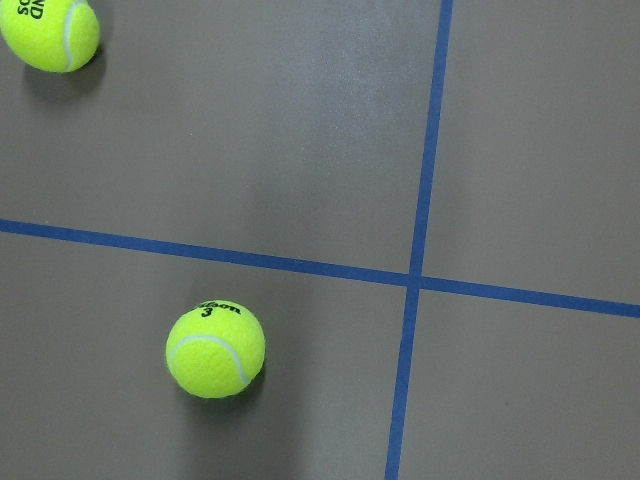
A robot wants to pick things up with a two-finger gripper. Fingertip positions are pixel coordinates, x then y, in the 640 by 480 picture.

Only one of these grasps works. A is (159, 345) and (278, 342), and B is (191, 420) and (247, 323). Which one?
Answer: A

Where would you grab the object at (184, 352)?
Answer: [[193, 292], [247, 404]]

